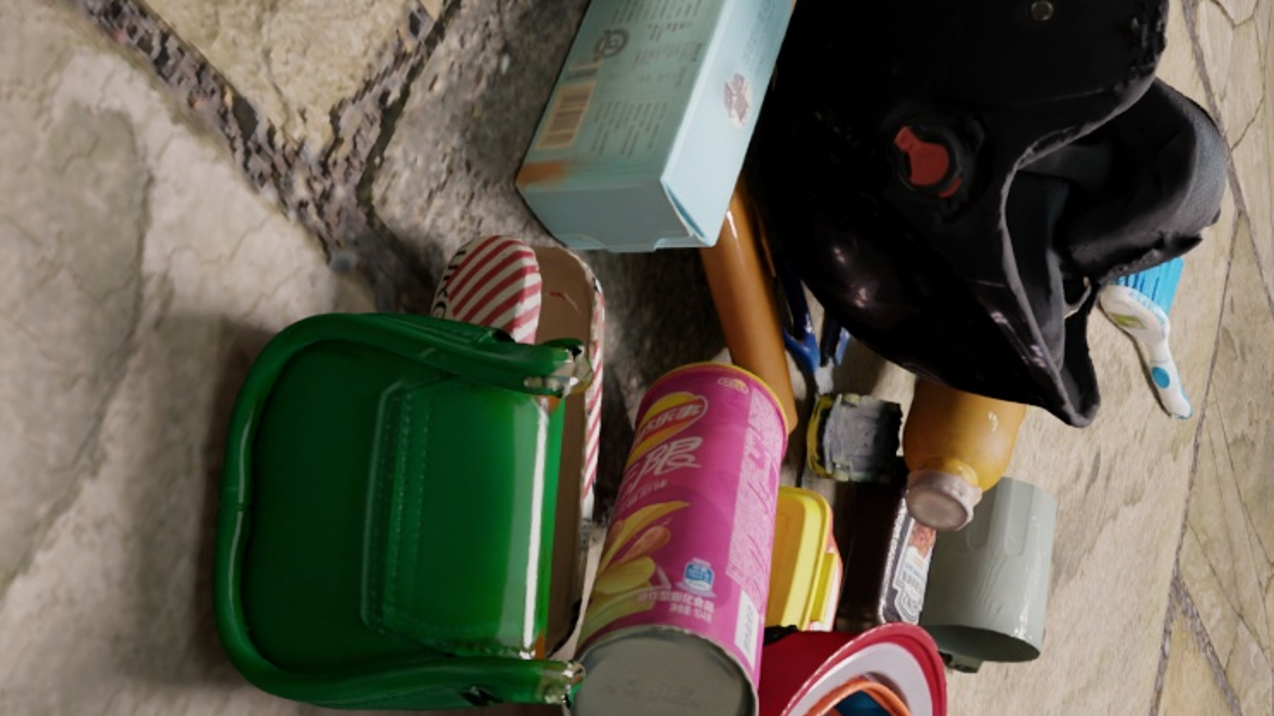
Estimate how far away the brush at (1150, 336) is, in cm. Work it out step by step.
Edge pixels: (1174, 257), (1182, 419)
Actual size across the view ≈ 14.9 cm
Apparent size = √((1182 − 1174)² + (419 − 257)²) = 162 px
Focal length ≈ 1580 px
Distance = focal length × actual size / apparent size = 1580 × 14.9 / 162 = 145.3 cm
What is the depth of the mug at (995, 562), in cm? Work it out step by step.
Edge pixels: (1001, 479), (978, 669)
Actual size across the view ≈ 12.7 cm
Apparent size = √((1001 − 978)² + (669 − 479)²) = 191 px
Distance = focal length × actual size / apparent size = 1580 × 12.7 / 191 = 105.1 cm
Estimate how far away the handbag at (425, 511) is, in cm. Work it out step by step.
Edge pixels: (402, 314), (402, 711)
Actual size across the view ≈ 13.1 cm
Apparent size = 711 − 314 = 397 px
Distance = focal length × actual size / apparent size = 1580 × 13.1 / 397 = 52.1 cm
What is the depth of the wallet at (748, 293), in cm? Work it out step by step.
Edge pixels: (725, 214), (788, 435)
Actual size across the view ≈ 11.0 cm
Apparent size = √((788 − 725)² + (435 − 214)²) = 230 px
Distance = focal length × actual size / apparent size = 1580 × 11.0 / 230 = 75.6 cm
